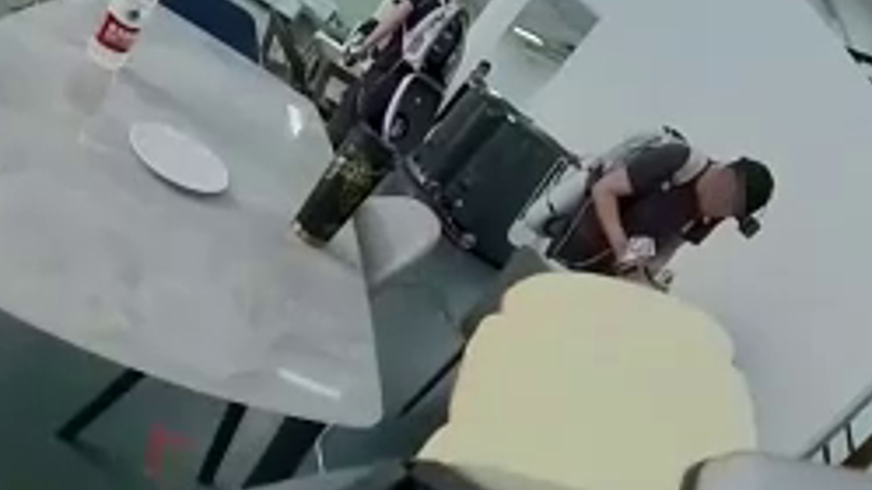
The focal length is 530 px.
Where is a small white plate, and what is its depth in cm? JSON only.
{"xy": [180, 159], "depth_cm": 70.7}
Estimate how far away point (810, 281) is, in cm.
239.1
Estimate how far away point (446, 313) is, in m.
2.883
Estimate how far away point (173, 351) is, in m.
0.448
